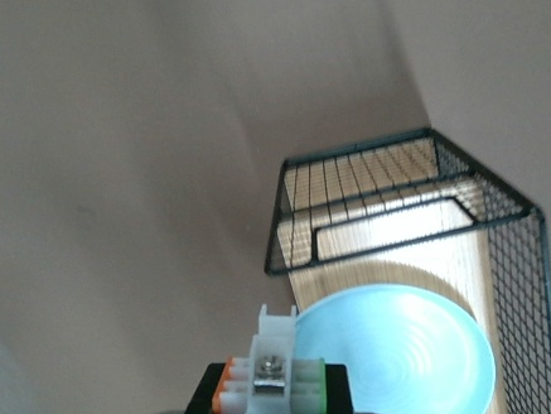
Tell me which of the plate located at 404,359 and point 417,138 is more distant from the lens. It would be point 417,138.
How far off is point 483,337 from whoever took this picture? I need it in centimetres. I'd estimate 36.4 cm.
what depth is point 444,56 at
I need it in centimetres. Depth: 46.7 cm.
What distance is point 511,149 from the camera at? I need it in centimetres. Estimated at 49.1 cm.
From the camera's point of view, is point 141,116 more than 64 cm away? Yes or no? No
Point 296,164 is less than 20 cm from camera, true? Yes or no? No
